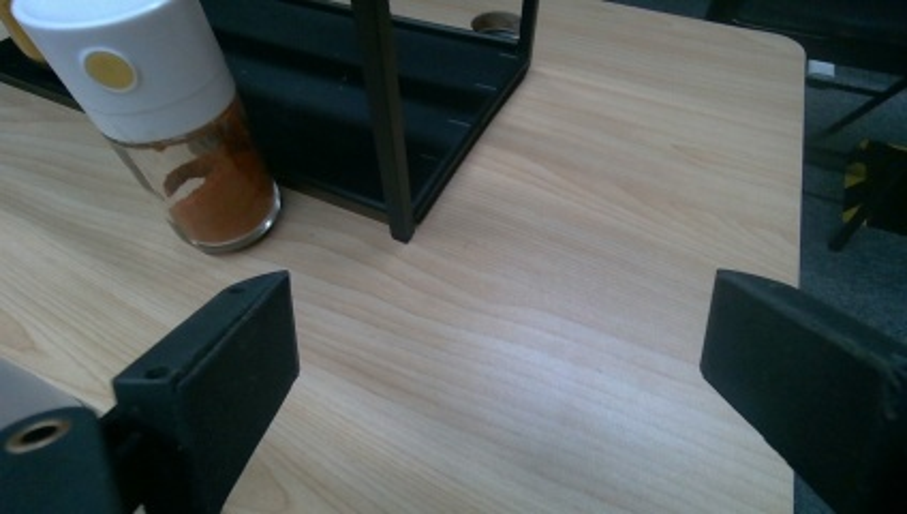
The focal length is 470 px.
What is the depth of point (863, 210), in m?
1.055
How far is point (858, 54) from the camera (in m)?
0.811
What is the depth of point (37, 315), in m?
0.237
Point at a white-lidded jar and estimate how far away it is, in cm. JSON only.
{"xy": [131, 50], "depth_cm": 16.4}
